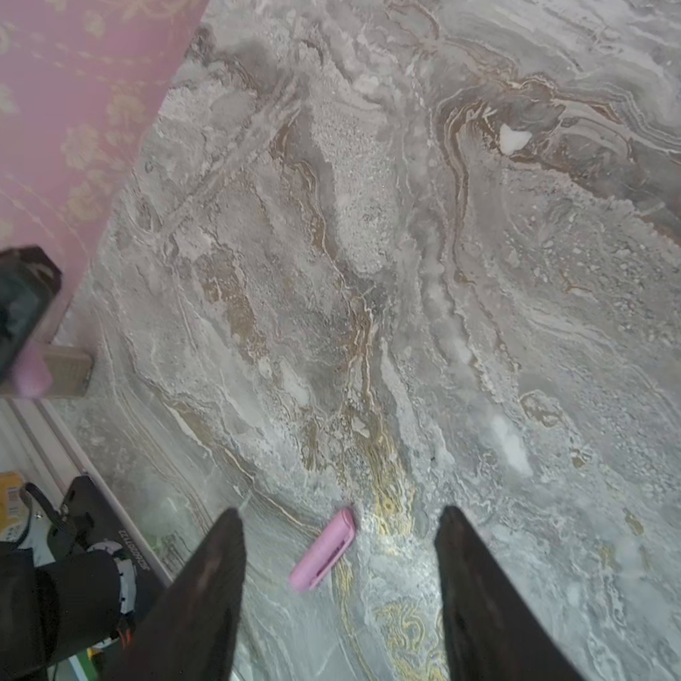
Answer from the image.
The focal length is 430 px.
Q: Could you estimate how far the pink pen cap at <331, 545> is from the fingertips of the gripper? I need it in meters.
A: 0.213m
